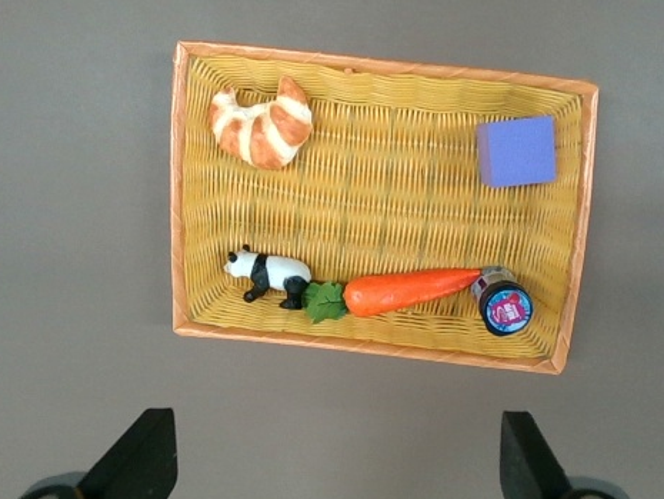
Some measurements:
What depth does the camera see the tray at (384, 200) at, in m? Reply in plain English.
The depth is 0.582 m.
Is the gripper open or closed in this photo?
The gripper is open.
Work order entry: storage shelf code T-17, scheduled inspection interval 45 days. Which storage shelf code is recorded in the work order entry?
Shelf code T-17
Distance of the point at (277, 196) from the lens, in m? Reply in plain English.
Maybe 0.593 m.
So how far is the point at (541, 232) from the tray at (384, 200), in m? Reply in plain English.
Close to 0.165 m.
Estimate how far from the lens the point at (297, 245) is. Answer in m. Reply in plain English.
Depth: 0.601 m.
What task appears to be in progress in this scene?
Possibly picking or placing objects
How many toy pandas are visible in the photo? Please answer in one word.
One
